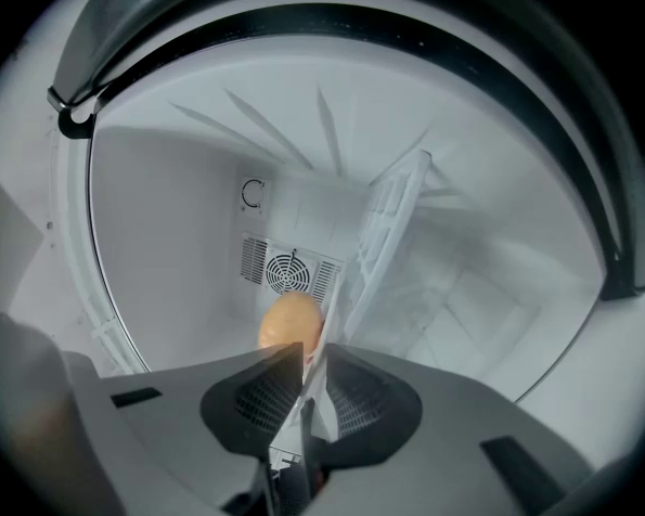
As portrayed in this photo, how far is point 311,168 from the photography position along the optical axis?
19.0 centimetres

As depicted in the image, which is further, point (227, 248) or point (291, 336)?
point (227, 248)

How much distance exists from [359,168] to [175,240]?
23.1 centimetres

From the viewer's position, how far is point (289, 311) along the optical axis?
5.38 inches

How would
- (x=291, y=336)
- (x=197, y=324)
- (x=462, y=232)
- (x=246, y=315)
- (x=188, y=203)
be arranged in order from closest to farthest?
(x=291, y=336) < (x=188, y=203) < (x=462, y=232) < (x=197, y=324) < (x=246, y=315)

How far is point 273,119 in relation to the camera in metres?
0.072

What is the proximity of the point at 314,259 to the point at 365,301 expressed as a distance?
0.178 metres

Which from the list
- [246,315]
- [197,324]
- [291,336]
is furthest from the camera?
[246,315]

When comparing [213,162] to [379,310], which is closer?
[213,162]

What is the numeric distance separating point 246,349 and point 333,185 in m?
0.345

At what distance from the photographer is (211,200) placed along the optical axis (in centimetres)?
20.6

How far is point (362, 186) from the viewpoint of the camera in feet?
0.680

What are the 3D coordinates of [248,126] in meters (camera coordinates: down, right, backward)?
(-0.084, -0.046, -0.083)

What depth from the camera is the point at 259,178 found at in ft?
0.766

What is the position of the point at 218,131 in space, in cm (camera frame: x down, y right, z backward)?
(-9.8, -7.9, -9.4)

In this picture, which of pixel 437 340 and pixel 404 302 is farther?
pixel 404 302

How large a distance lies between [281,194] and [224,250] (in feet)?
0.490

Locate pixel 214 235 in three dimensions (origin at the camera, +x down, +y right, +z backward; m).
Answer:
(-0.038, -0.179, -0.240)

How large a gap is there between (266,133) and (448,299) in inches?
11.62

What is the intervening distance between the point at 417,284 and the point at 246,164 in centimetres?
33.7

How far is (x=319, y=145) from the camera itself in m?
0.101

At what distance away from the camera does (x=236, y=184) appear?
0.781 ft

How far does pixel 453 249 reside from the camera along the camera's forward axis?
21.9 cm
